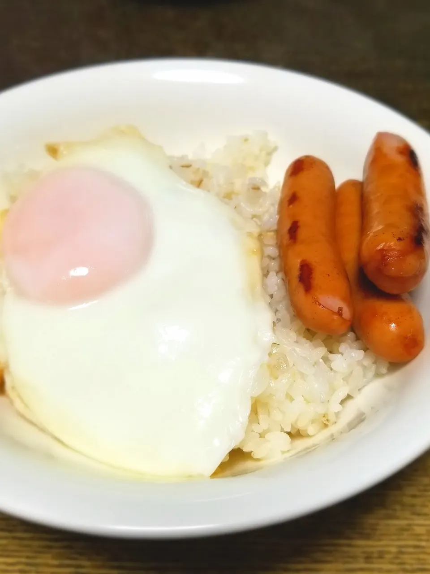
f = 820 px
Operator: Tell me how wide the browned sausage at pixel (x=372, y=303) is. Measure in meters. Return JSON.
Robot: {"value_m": 0.020}
